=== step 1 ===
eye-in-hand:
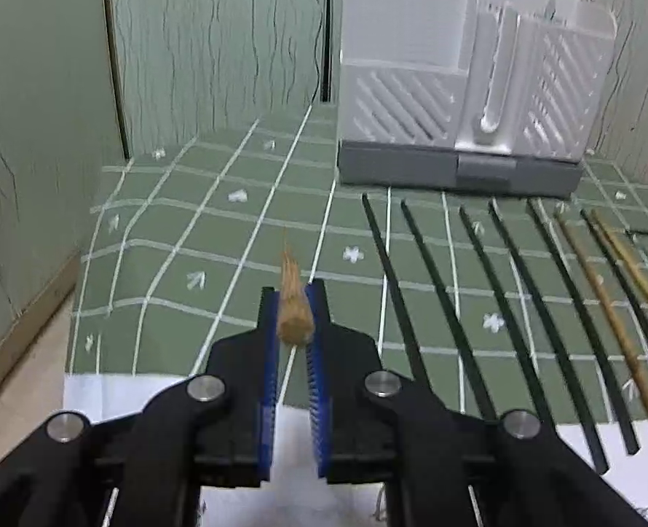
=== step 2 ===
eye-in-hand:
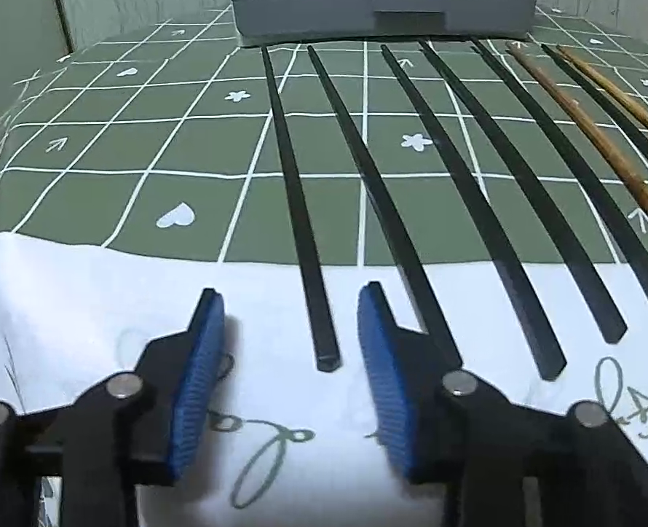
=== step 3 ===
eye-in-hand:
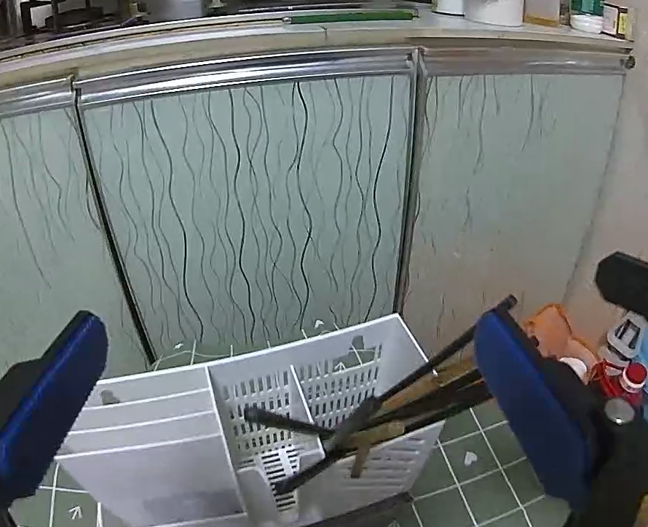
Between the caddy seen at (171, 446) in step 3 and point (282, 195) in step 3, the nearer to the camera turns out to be the caddy seen at (171, 446) in step 3.
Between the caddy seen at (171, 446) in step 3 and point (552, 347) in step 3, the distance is 77.7 cm.
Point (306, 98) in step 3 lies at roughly 54.7 cm from the camera.
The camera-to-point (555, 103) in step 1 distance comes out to 33.2 cm.
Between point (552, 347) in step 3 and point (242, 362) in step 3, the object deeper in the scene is point (552, 347) in step 3.
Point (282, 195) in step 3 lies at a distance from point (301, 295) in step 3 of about 19.3 cm.
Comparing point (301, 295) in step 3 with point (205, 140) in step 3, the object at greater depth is point (301, 295) in step 3.
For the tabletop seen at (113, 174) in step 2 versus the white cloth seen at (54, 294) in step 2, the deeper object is the tabletop.
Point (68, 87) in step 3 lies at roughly 46.3 cm from the camera.
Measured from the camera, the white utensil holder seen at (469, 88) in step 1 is 33.3 cm away.
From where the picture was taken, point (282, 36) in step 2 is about 29.8 cm away.
